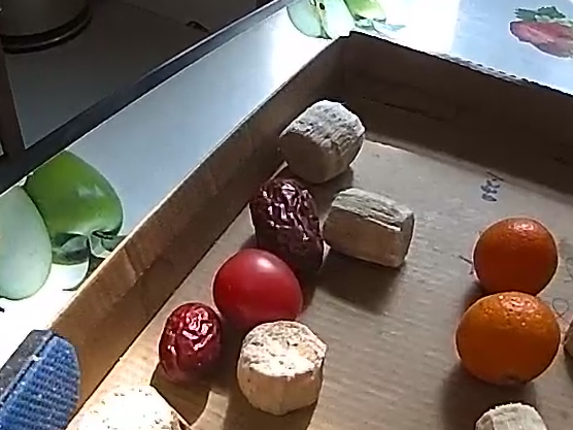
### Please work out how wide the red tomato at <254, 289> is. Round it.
1 inch wide.

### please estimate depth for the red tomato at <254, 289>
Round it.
Approximately 8 inches.

